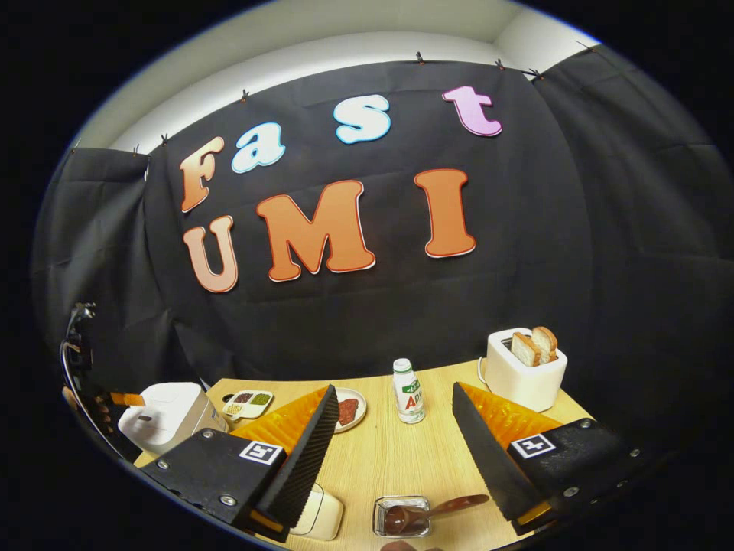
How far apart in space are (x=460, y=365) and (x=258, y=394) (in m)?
0.689

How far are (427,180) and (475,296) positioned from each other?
44.1cm

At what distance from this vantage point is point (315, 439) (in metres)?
0.089

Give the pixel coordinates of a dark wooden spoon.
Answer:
(459,503)

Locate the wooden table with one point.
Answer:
[387,459]

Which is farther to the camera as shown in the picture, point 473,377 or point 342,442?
point 473,377

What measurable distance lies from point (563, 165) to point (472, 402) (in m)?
0.966

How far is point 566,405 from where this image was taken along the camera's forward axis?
34.0 cm

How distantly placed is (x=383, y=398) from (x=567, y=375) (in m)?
0.789

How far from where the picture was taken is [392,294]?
765mm

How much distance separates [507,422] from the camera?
0.081 meters

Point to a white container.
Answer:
[322,514]

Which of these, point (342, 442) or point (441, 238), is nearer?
point (342, 442)

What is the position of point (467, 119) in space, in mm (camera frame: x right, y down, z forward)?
(321, -606, 615)

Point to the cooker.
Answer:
[161,417]

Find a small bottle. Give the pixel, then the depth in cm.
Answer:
(408, 390), 45.1 cm

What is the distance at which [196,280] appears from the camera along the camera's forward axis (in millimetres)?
866

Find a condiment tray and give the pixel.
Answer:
(248, 402)

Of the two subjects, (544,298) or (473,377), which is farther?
(544,298)

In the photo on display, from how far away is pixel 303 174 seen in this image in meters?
0.725

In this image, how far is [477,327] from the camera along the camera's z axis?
0.750m

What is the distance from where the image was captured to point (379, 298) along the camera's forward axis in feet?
2.538

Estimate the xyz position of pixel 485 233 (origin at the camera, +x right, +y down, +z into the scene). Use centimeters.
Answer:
(36.6, -14.9, 68.8)
